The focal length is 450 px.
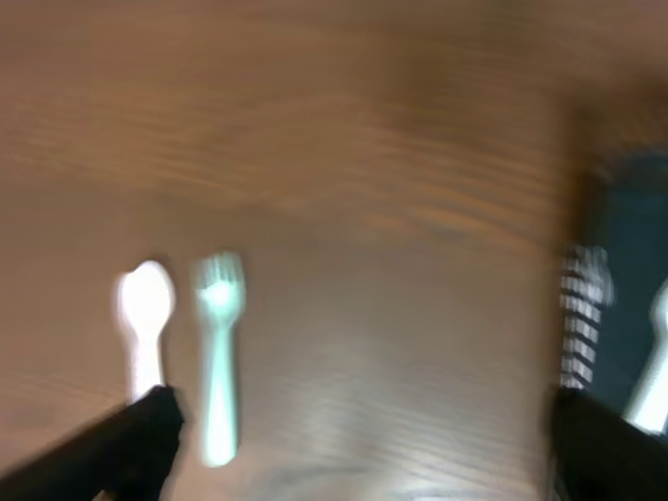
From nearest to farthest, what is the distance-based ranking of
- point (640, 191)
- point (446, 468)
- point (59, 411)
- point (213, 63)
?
point (640, 191) < point (446, 468) < point (213, 63) < point (59, 411)

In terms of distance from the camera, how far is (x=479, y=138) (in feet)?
1.059

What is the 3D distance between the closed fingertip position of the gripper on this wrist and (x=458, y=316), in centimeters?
24.8

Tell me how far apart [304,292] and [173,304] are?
0.105 m

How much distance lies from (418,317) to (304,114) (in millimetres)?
175

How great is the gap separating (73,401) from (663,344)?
451mm

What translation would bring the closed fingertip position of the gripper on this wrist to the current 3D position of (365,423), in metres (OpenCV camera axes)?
(0.019, 0.097, 0.244)

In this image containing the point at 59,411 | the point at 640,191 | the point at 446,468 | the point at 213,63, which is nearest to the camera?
the point at 640,191

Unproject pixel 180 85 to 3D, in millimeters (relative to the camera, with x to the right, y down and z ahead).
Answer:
(-119, -128, 359)

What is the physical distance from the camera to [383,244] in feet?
1.098

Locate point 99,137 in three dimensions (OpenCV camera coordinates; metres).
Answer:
(-0.186, -0.090, 0.370)

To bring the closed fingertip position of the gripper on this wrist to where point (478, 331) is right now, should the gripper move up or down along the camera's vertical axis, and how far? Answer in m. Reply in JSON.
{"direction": "down", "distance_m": 0.026}

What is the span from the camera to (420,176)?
33.0 cm

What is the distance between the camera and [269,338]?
350mm

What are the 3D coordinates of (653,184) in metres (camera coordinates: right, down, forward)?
(0.224, -0.046, 0.302)

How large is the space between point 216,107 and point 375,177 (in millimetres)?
135

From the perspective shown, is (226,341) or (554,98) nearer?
(554,98)

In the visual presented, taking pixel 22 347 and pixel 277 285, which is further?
pixel 22 347

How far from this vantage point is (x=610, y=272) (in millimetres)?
307

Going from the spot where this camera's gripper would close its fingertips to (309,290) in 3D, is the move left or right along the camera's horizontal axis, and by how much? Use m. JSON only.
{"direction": "left", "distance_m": 0.023}

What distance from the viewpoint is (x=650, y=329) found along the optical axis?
0.301 m

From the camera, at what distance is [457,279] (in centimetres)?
32.7

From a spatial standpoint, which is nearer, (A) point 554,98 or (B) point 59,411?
(A) point 554,98

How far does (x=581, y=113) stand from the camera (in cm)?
31.1

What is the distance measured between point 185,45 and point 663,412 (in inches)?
17.52

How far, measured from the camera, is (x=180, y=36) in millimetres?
358

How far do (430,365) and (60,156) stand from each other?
0.336 m
